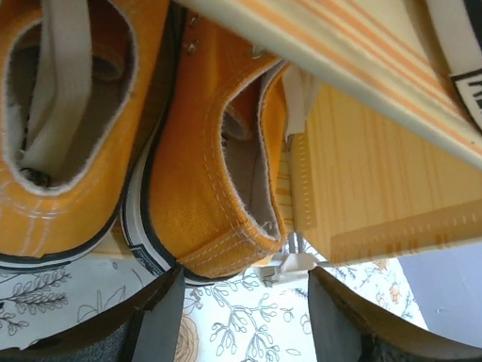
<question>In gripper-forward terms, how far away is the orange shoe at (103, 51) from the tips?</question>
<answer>4 cm.</answer>
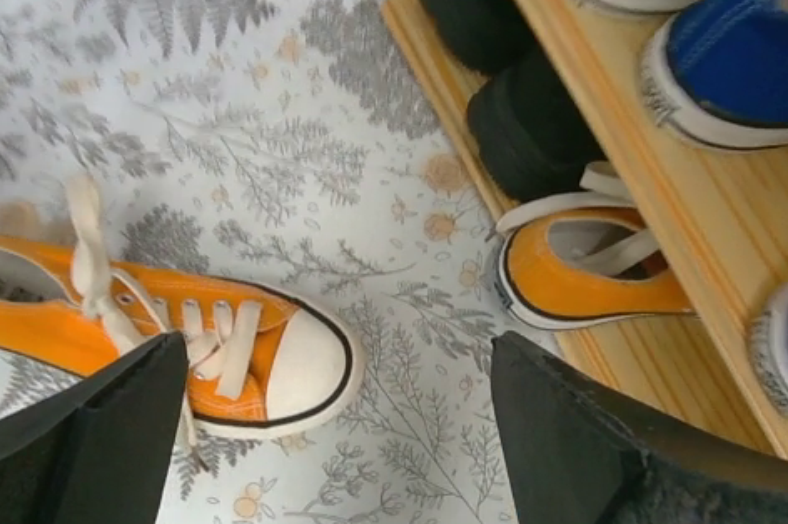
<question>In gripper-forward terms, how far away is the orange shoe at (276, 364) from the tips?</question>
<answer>10 cm.</answer>
